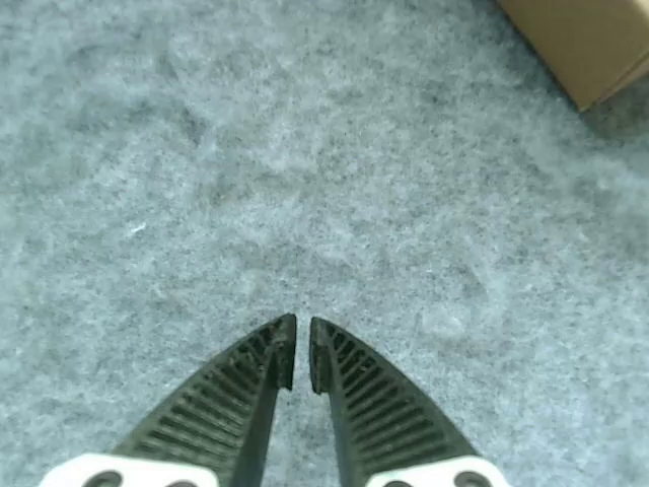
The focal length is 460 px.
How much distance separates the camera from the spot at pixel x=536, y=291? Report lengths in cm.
~13.8 centimetres
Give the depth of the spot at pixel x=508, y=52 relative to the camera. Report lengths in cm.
~14.9 centimetres
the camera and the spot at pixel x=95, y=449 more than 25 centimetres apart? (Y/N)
N
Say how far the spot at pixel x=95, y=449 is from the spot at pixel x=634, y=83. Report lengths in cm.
~20.2 centimetres
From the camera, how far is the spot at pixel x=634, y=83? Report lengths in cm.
~14.6 centimetres
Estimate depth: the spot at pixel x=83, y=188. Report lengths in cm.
~15.0 centimetres
